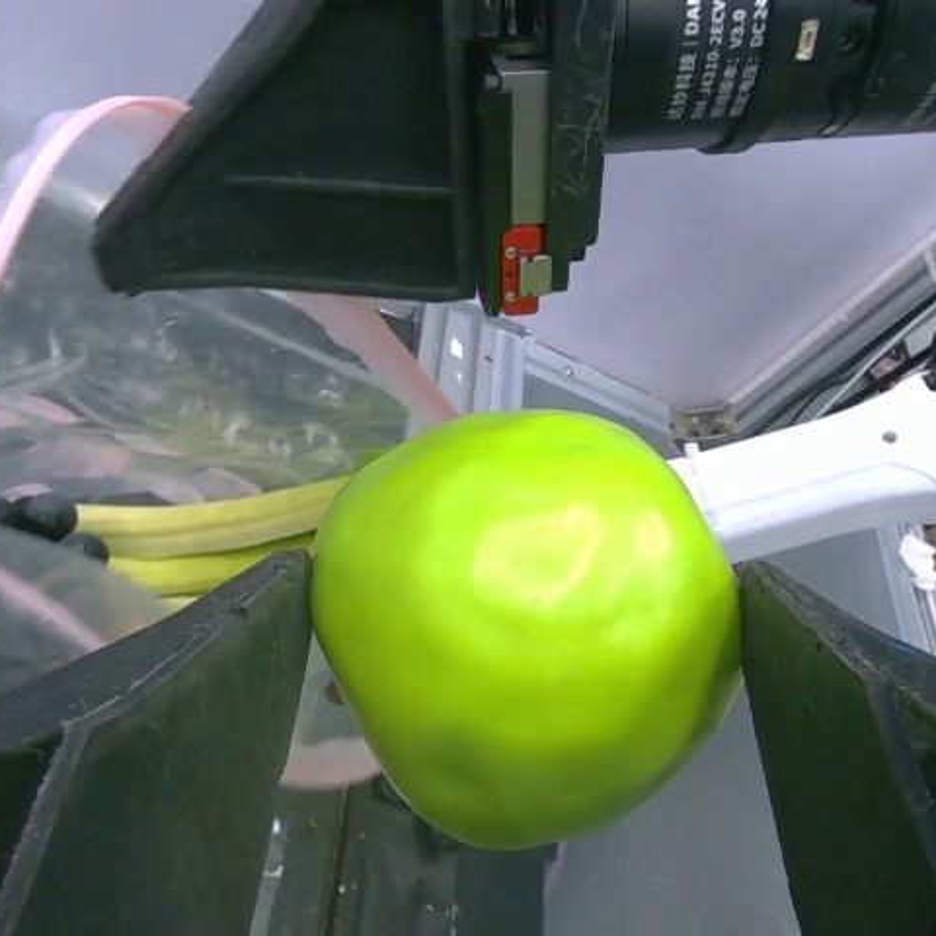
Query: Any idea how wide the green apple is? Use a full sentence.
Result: To fit around the green apple, the fingers should spread 64 mm.
